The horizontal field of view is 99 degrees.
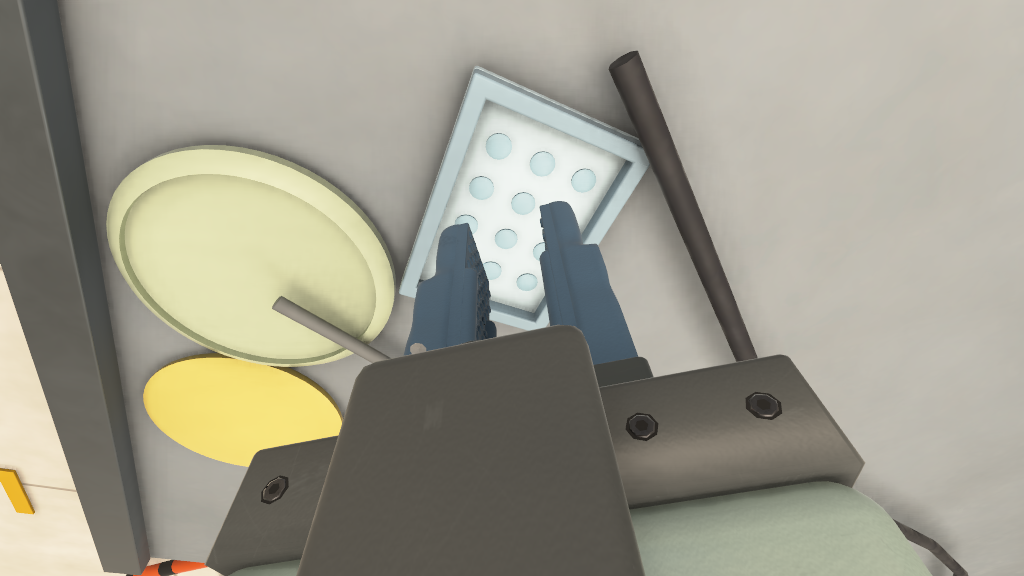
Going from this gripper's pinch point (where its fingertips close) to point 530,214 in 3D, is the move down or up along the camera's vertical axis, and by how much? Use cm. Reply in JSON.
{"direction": "up", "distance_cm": 4.1}

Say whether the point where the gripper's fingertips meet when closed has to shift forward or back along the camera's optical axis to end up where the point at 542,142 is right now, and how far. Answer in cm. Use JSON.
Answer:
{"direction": "forward", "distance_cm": 14.1}

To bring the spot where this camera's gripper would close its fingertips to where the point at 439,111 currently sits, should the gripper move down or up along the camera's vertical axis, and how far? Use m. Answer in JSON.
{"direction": "up", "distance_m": 0.102}

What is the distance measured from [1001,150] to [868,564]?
44.6cm

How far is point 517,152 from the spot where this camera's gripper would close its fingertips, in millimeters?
164

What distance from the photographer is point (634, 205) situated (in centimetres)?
34.0

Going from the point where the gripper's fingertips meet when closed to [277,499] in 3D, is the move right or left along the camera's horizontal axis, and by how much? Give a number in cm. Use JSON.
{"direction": "left", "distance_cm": 3.9}

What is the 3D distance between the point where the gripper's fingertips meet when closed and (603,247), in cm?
22.0

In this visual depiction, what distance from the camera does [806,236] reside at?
0.365 meters

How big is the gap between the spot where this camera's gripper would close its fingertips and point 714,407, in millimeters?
102

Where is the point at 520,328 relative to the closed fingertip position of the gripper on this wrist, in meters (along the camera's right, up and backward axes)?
(0.007, -0.051, -0.230)

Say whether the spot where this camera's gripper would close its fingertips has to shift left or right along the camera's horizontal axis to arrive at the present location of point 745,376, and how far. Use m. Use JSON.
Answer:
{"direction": "right", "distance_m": 0.036}

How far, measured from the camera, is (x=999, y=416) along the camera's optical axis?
21.40 inches

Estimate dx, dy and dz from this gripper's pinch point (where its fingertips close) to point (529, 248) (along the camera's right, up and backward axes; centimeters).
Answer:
(1.4, 1.7, -19.3)

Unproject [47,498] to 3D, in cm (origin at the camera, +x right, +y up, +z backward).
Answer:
(-64.2, -29.1, -60.6)

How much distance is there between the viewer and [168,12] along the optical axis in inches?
9.86

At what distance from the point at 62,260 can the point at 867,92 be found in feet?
1.897

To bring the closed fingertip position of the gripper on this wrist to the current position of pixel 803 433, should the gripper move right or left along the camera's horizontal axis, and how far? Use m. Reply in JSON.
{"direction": "right", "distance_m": 0.040}

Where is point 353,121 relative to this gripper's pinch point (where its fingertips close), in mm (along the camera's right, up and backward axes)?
(-106, 96, -135)
